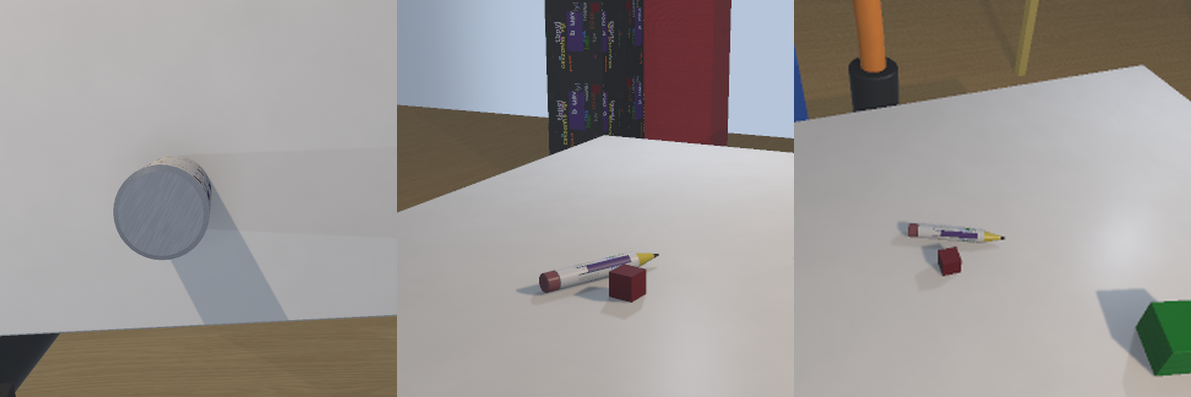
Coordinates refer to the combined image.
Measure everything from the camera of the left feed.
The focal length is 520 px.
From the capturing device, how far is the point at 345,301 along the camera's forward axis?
0.481 metres

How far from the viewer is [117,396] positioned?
1352mm

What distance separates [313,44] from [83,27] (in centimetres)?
20.1

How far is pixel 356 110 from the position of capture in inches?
18.00

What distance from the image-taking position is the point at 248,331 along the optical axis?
1.315 metres

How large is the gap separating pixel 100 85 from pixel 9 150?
10.2 cm

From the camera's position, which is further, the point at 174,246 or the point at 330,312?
the point at 330,312

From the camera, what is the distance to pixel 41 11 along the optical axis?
0.456m

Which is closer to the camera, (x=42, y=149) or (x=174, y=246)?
(x=174, y=246)

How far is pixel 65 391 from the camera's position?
1356 millimetres

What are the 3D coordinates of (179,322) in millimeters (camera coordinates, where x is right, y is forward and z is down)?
(-17, 490, 116)

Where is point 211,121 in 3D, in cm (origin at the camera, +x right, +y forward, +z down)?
(1.1, 46.3, -6.9)

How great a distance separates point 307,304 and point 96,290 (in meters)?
0.197

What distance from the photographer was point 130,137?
468 mm

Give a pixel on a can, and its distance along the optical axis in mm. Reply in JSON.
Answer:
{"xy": [164, 207], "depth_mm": 352}

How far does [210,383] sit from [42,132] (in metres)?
1.033

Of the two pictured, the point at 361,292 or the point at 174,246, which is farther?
the point at 361,292

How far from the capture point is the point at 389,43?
448mm
